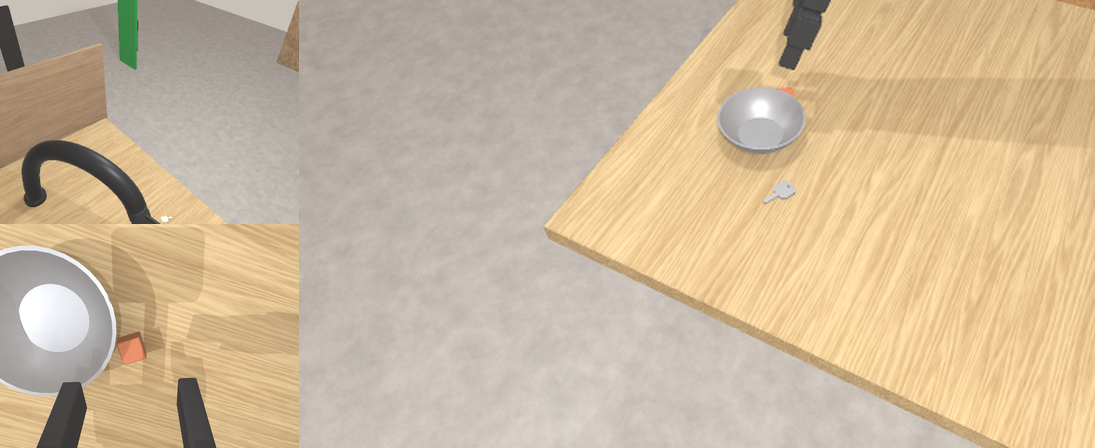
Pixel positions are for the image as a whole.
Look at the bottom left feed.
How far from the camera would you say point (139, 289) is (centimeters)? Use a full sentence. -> The camera is separated from point (139, 289) by 20 cm.
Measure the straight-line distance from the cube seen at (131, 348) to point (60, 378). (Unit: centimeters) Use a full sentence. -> The real-world distance between the cube seen at (131, 348) and point (60, 378) is approximately 7 cm.
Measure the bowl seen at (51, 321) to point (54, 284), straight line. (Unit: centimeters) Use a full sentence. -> The bowl seen at (51, 321) and point (54, 284) are 3 cm apart.
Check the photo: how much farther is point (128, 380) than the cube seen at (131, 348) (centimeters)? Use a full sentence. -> The distance from the camera to point (128, 380) exceeds that to the cube seen at (131, 348) by 3 cm.
